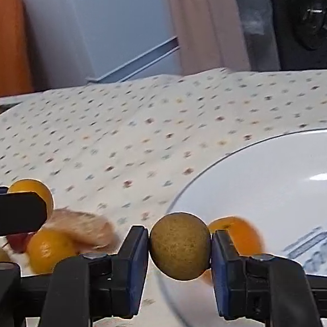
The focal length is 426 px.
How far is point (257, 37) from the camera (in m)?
1.591
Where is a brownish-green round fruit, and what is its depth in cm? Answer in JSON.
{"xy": [180, 245], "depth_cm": 13.3}
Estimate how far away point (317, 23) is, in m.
1.884
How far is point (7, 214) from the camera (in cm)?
15.9
